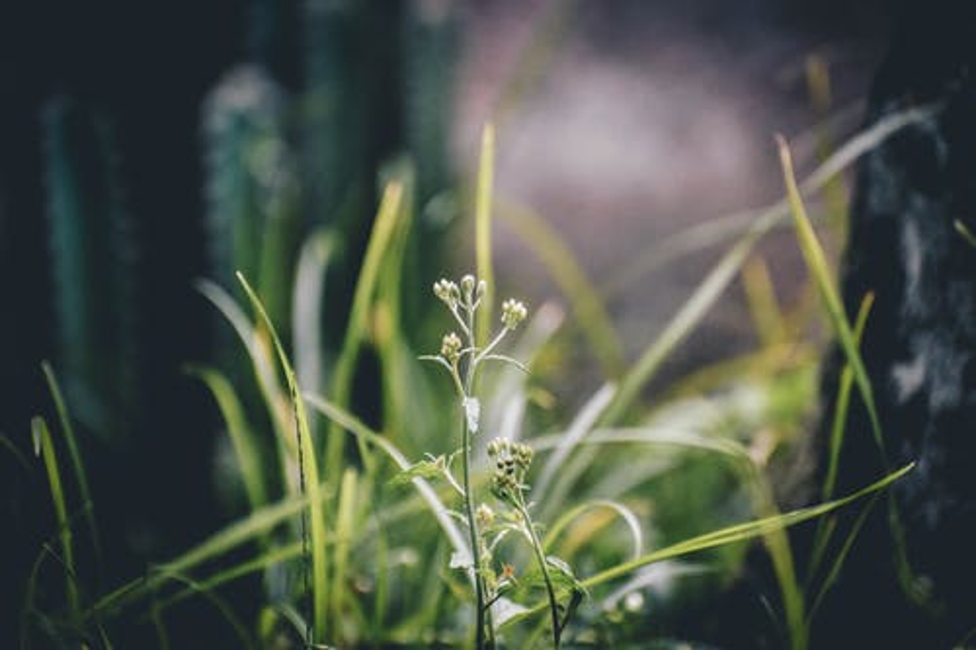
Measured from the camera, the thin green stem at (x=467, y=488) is 53 centimeters away.
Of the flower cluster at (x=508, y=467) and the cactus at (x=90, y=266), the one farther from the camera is the cactus.
